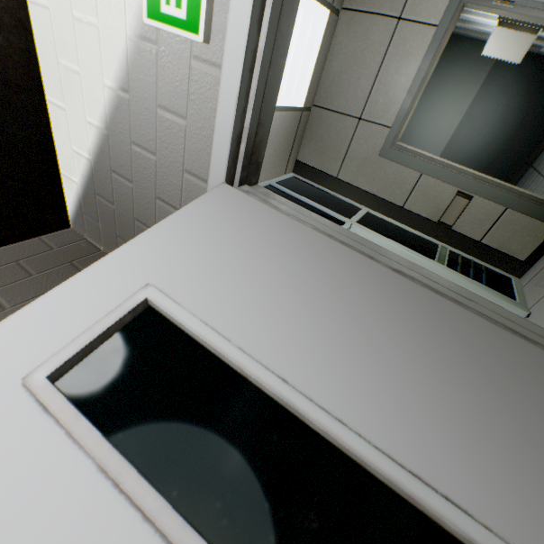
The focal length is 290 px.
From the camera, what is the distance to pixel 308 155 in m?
4.26

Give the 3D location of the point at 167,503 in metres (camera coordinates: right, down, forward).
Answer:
(-0.17, 0.38, 0.47)

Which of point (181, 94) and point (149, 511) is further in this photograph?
point (181, 94)

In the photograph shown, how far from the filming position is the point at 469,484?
54 cm

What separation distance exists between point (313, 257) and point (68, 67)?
4.90 feet

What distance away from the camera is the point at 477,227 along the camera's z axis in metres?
3.53

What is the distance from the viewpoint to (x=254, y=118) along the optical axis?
1032 millimetres

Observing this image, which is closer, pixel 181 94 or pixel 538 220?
pixel 181 94

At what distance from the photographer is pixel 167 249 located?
841 mm

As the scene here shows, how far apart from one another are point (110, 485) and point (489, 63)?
7.97 metres

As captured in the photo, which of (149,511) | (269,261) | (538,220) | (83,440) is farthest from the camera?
(538,220)

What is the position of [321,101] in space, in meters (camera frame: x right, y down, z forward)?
(0.65, -2.28, 3.87)

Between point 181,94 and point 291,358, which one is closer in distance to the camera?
point 291,358

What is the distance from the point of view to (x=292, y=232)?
37.2 inches

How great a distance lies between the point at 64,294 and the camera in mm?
713

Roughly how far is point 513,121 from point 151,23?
725cm

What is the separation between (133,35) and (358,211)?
3.37 m

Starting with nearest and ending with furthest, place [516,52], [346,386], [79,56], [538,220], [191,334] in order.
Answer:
[346,386] → [191,334] → [79,56] → [538,220] → [516,52]

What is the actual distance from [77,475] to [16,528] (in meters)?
0.09

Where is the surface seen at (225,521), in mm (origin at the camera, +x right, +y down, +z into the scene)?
(-80, 429, 493)

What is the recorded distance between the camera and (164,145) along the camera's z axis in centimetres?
124

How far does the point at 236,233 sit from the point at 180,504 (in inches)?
26.5

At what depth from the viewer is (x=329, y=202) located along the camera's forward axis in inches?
157
